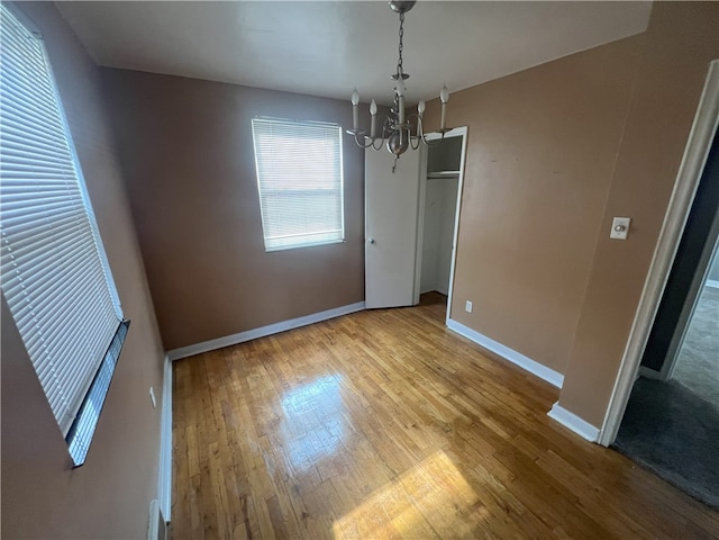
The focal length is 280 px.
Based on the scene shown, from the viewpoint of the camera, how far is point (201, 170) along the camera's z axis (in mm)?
2406

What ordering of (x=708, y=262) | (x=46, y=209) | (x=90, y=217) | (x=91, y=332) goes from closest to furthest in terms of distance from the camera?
(x=46, y=209) < (x=91, y=332) < (x=90, y=217) < (x=708, y=262)

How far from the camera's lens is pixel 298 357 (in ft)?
8.80

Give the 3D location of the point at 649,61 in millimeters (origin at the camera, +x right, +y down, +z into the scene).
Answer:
(1381, -991, 1348)

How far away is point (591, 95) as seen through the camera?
182 centimetres

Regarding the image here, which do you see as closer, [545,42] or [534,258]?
[545,42]

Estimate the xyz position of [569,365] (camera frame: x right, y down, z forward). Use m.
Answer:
(1.37, 0.62, 1.85)

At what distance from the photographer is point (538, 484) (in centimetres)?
153

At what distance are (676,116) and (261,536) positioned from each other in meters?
2.73

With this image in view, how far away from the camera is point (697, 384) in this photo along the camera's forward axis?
2238 millimetres

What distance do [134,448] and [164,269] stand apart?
161 cm

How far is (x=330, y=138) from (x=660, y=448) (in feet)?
11.3

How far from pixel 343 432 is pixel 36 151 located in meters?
1.97

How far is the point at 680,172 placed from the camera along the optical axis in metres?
1.31

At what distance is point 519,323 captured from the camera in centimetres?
249

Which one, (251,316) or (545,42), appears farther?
(251,316)

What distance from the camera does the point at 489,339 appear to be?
2.76 meters

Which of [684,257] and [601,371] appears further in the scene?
[684,257]

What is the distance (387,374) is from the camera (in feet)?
7.93

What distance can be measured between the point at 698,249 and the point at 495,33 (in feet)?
6.95

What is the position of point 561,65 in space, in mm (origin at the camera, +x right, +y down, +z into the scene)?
(1368, -1384, 1923)

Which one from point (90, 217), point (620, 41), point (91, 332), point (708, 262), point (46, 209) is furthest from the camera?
point (708, 262)

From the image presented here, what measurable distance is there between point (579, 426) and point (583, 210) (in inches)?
56.6
